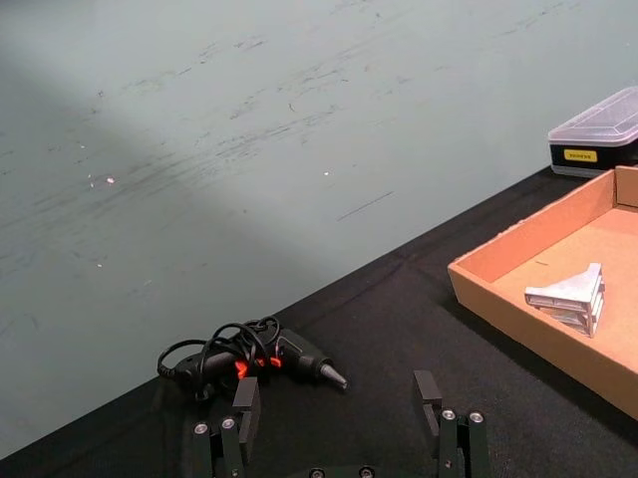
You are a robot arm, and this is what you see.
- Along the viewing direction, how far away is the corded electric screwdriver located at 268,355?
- about 32.6 centimeters
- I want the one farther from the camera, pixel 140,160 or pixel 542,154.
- pixel 542,154
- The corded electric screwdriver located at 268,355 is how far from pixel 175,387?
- about 11.2 centimeters
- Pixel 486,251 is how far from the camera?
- about 33.3 centimeters
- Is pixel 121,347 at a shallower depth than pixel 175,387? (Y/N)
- N
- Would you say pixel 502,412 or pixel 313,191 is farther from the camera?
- pixel 313,191
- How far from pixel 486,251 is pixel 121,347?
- about 61.4 centimeters
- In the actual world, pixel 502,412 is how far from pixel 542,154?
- about 74.1 centimeters
